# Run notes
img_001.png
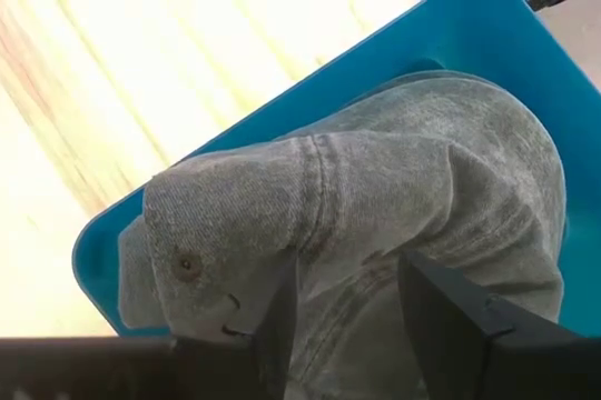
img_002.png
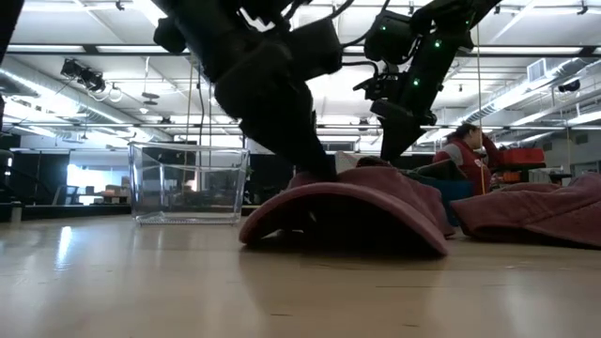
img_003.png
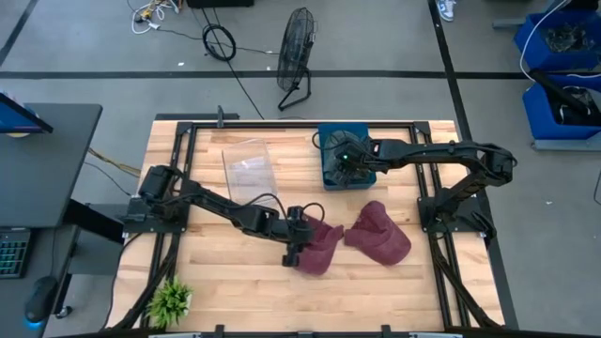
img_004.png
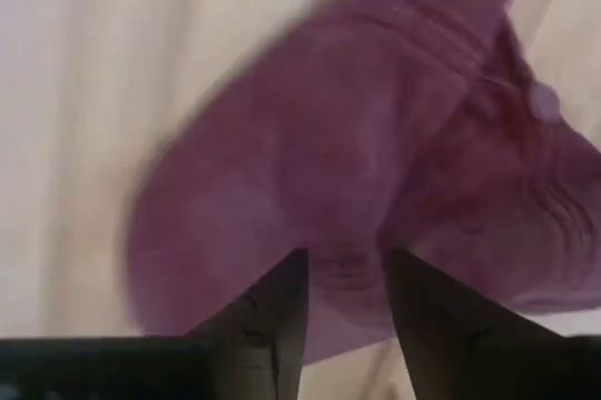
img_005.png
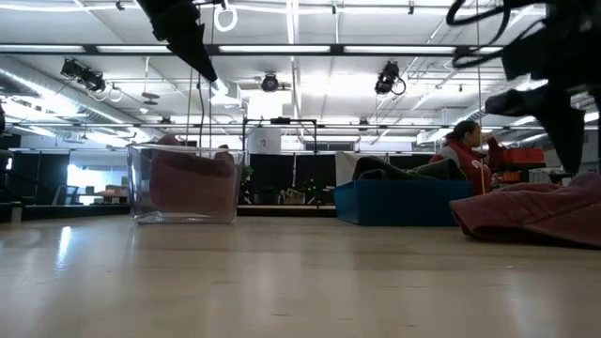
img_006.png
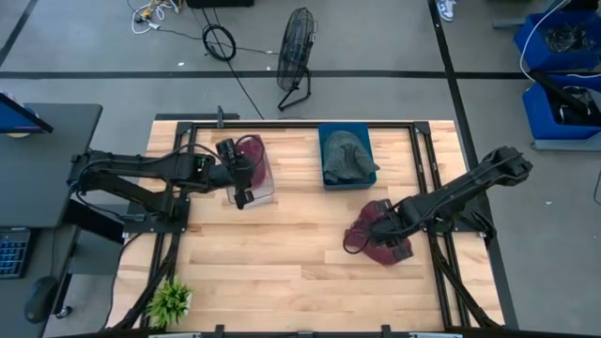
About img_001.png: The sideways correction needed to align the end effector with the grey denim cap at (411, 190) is 2.0 cm right.
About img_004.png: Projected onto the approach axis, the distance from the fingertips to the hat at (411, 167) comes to 5.3 cm.
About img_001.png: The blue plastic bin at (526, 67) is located 18.9 cm from the end effector's fingertips.
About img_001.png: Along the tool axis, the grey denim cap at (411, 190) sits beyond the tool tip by 1.7 cm.
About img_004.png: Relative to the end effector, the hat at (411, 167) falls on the right.
